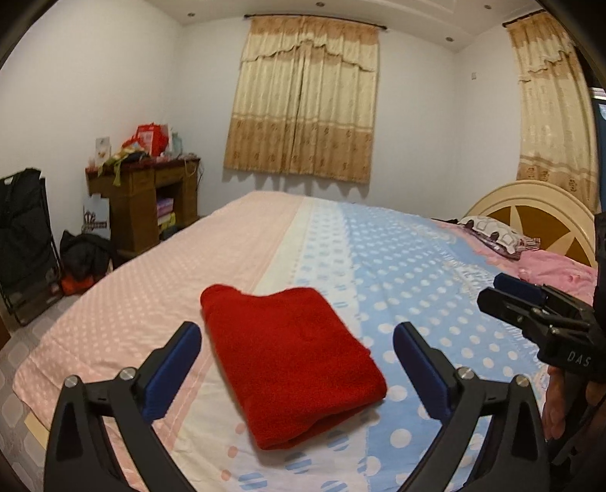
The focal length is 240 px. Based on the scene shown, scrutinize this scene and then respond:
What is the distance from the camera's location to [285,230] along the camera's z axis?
83.0 centimetres

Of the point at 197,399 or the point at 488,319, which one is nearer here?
the point at 197,399

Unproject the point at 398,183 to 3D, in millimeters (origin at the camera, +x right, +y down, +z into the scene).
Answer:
(994, -657, 2241)

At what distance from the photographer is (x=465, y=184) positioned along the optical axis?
1.82m

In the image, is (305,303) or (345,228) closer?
(305,303)

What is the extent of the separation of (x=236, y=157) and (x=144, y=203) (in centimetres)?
108.8

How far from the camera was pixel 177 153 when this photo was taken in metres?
2.06

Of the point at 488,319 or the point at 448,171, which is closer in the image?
the point at 488,319

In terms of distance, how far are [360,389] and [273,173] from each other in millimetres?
2330

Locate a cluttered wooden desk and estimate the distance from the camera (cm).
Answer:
[144,202], 146.4 cm

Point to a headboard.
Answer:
[532, 209]

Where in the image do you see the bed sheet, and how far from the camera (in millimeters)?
(418, 264), 695 millimeters

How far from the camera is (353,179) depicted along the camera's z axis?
2.23 metres

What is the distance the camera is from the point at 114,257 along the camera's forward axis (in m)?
1.32

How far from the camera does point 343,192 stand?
2.34 meters

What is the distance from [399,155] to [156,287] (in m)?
2.38

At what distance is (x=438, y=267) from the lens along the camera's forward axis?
2.289ft

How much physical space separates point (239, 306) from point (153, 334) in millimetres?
155

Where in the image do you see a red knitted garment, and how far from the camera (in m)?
(290,359), 0.233 m

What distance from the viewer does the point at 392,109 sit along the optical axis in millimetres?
1968

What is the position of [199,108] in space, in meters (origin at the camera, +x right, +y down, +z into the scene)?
(-1.122, -1.534, 2.081)
